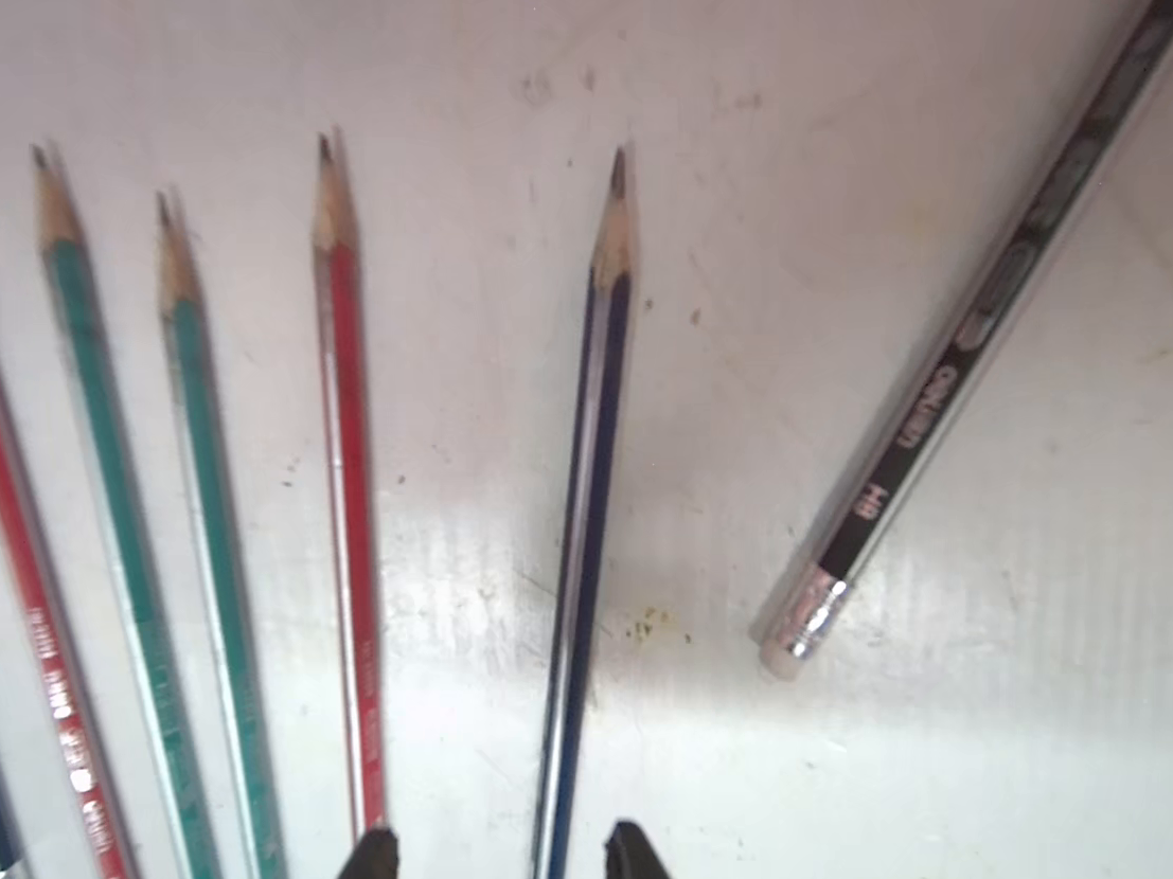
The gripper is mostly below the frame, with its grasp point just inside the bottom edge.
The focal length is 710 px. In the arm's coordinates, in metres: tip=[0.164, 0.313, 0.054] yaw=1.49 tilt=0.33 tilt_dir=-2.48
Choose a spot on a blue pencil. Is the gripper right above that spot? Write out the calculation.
Blue pencil: at (582, 542)
Going straight down, the gripper lands at: (566, 690)
Error right in the picture ≈ 0.003 m
Error up in the picture ≈ 0.028 m
Picture right, in the arm's axes = (cos(yaw), sin(yaw)) = (cos(1.49), sin(1.49)) = (0.081, 0.997)
Picture up, in the arm's axes = (-sin(yaw), cos(yaw)) = (-0.997, 0.081)
Move = error right × picture right + error up × picture up = 0.003 × (0.081, 0.997) + 0.028 × (-0.997, 0.081) = (-0.028, 0.005) m
Goal = tip + move = (0.164, 0.313) + (-0.028, 0.005) = (0.136, 0.318) m
Distance to move = √((-0.028)² + 0.005²) = 0.028 m
Lined up (within 0.02 m)? 0.028 ≥ 0.02, so no
